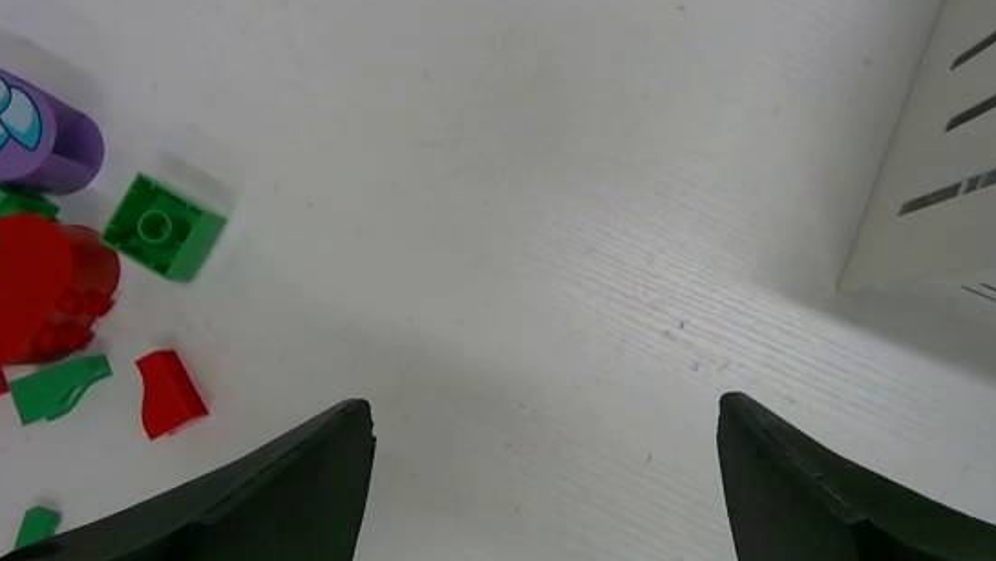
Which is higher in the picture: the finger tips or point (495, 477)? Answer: In the picture, the finger tips appear higher than point (495, 477).
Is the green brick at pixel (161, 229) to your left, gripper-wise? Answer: yep
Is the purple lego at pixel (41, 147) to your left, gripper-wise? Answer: yep
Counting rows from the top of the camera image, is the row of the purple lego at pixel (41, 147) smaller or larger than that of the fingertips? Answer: The row number is smaller for the purple lego at pixel (41, 147).
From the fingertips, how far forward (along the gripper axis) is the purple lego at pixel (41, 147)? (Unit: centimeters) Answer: 14.5 cm more.
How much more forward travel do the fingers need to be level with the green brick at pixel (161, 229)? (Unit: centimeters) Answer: About 13.3 cm.
